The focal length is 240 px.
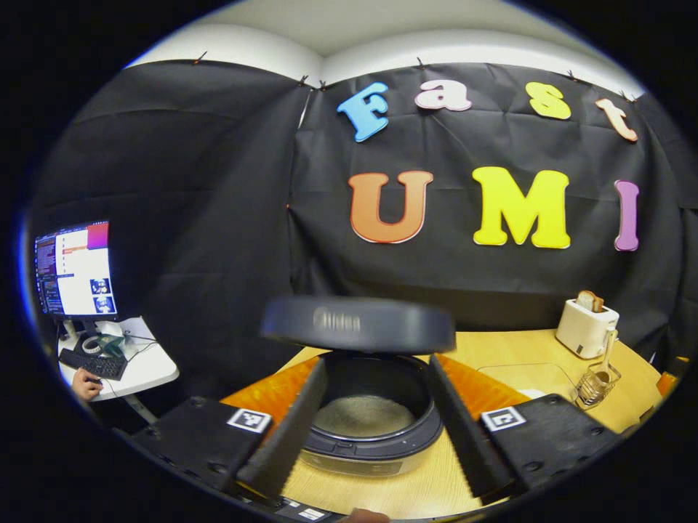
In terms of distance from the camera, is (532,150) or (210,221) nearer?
(532,150)

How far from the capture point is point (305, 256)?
902 mm

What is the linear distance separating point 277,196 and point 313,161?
21.6 cm

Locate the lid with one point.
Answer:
(358, 323)

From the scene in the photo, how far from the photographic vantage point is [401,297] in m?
0.74

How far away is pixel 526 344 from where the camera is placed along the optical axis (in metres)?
0.50

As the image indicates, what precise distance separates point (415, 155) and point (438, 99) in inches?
11.79

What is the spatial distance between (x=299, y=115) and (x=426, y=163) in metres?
0.67

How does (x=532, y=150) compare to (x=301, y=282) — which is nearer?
(x=532, y=150)

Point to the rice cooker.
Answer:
(371, 421)

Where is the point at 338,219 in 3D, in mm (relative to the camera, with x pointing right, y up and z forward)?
(-40, 168, 808)

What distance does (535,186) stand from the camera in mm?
494

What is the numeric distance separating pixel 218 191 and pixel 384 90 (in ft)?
2.61

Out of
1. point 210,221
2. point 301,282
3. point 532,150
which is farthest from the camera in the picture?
point 301,282

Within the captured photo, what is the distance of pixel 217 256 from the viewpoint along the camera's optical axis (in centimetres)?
75.2

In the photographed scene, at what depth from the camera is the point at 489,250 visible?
60.6cm

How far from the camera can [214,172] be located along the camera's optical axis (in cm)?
68.7

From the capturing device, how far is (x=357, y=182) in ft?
2.56

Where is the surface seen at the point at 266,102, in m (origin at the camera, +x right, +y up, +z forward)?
(-0.395, 0.780, 0.733)
